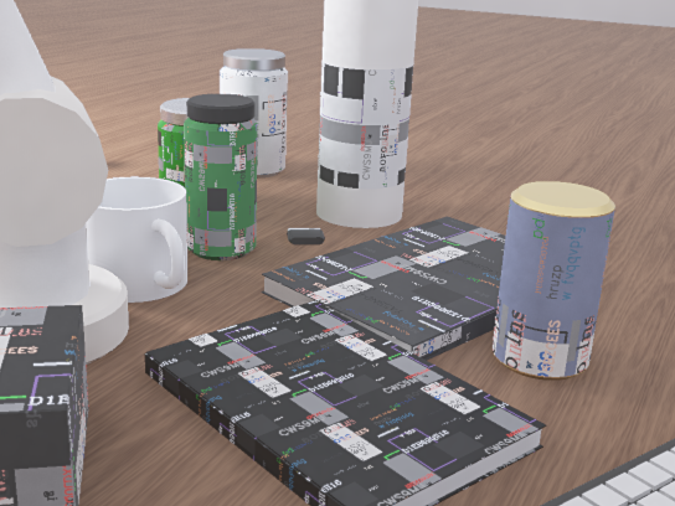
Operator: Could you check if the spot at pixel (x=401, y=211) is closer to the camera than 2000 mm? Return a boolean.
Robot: True
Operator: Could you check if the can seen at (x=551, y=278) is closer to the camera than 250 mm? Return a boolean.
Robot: False
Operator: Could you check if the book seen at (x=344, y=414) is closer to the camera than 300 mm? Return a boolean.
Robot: False
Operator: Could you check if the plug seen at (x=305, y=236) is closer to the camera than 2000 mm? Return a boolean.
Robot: True
